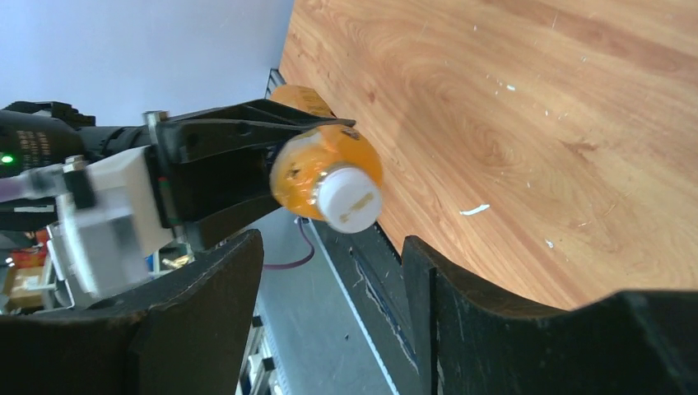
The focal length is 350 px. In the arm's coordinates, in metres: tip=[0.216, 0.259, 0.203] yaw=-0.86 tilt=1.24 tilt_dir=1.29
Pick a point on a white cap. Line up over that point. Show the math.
White cap: pixel (350, 202)
Where the gripper would land: (565, 224)
Offset right in the picture ≈ -0.013 m
Offset up in the picture ≈ 0.015 m
Picture right, in the arm's axes = (cos(yaw), sin(yaw)) = (cos(-0.86), sin(-0.86)) = (0.652, -0.758)
Picture up, in the arm's axes = (-sin(yaw), cos(yaw)) = (0.758, 0.652)
Move = offset right * picture right + offset up * picture up = -0.013 * (0.652, -0.758) + 0.015 * (0.758, 0.652) = (0.003, 0.020) m
New position = tip + move = (0.216, 0.259) + (0.003, 0.020) = (0.219, 0.279) m
Length of the move = sqrt(0.003^2 + 0.020^2) = 0.02022 m
Lined up before moving (within 0.02 m)? 0.02022 >= 0.02, so no
